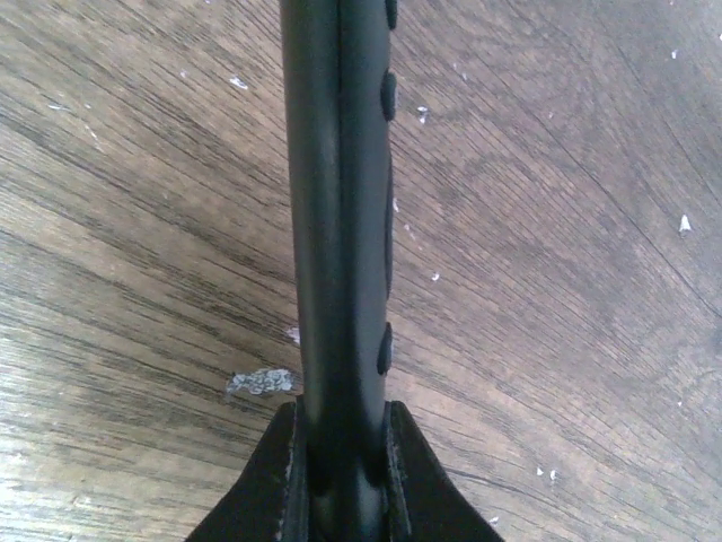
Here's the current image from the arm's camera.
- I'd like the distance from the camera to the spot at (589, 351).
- Depth: 17.0 centimetres.
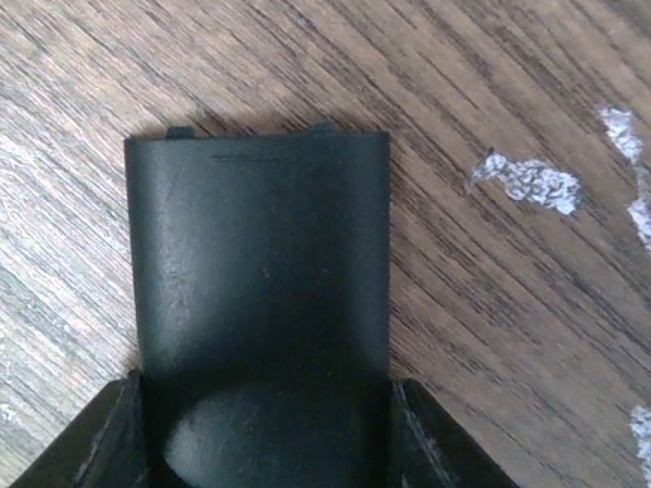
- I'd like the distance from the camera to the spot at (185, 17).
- Depth: 8.1 centimetres.
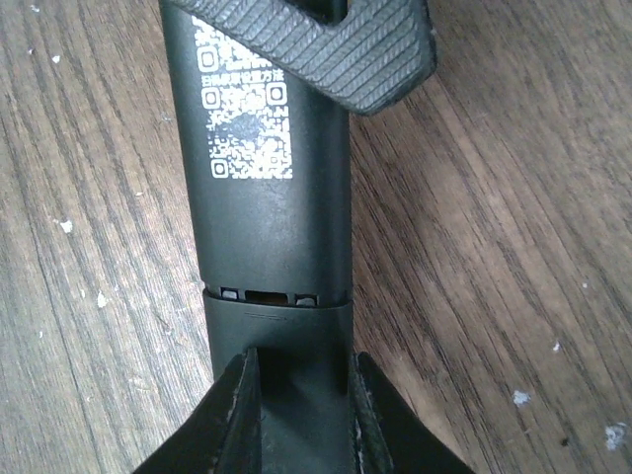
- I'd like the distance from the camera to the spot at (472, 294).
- Depth: 11.2 centimetres.
